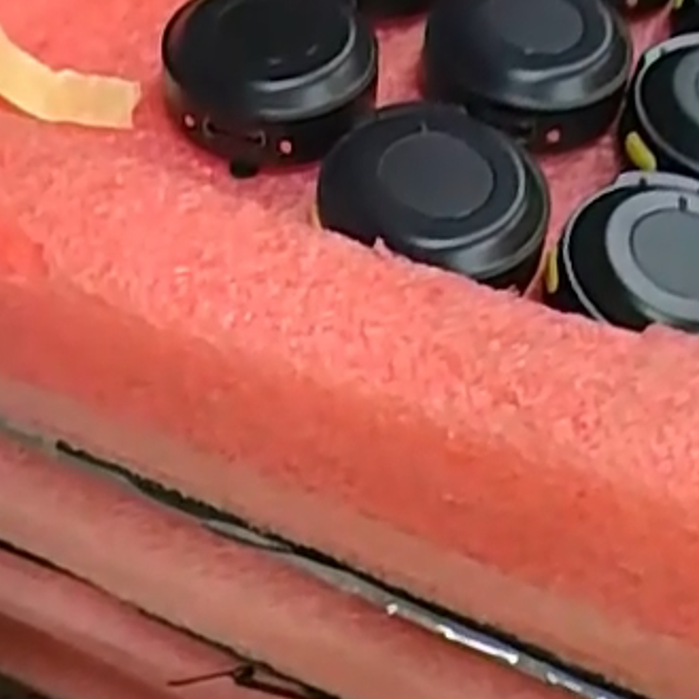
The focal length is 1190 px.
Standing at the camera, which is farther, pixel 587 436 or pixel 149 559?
pixel 149 559

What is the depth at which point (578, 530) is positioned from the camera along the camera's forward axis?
13.3 centimetres

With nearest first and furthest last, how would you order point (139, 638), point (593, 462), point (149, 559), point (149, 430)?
point (593, 462), point (149, 430), point (149, 559), point (139, 638)

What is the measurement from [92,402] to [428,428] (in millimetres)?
57

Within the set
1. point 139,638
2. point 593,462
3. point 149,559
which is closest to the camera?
point 593,462

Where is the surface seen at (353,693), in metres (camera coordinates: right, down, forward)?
(0.001, 0.058, 0.197)

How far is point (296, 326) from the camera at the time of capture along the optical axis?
13.1cm

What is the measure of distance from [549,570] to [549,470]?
0.087 feet

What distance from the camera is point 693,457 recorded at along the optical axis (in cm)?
12.3

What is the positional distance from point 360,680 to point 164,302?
0.09 meters

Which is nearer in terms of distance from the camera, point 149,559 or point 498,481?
point 498,481

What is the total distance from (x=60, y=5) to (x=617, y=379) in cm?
10.3

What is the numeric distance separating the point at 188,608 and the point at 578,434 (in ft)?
0.32

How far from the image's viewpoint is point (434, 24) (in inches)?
6.98

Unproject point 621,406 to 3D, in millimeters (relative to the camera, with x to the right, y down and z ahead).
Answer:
(29, 6, 126)

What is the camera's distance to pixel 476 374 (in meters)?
0.13

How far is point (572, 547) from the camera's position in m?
0.14

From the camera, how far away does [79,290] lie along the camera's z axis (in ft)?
0.43

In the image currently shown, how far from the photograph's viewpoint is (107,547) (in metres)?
0.20

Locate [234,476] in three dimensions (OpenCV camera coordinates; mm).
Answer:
(-16, 18, 164)

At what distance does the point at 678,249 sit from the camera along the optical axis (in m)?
0.15

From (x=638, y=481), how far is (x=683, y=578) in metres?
0.02
